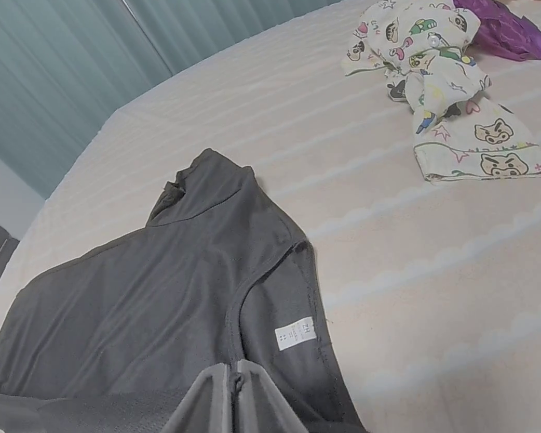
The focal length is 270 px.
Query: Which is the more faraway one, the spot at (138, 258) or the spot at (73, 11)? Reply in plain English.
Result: Of the spot at (138, 258) and the spot at (73, 11), the camera is farther from the spot at (73, 11).
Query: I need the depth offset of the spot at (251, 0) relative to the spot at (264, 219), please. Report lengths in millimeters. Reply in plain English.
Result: In this image, the spot at (251, 0) is behind the spot at (264, 219) by roughly 932 mm.
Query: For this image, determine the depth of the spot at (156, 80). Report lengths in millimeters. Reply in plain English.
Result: The spot at (156, 80) has a depth from the camera of 1464 mm.
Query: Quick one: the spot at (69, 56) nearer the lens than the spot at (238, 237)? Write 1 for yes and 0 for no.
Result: 0
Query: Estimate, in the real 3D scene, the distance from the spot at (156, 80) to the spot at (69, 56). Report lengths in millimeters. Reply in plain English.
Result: The actual distance between the spot at (156, 80) and the spot at (69, 56) is close to 594 mm.
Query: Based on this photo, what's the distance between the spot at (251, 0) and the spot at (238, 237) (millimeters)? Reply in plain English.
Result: Measured in 3D, the distance from the spot at (251, 0) to the spot at (238, 237) is 1513 mm.
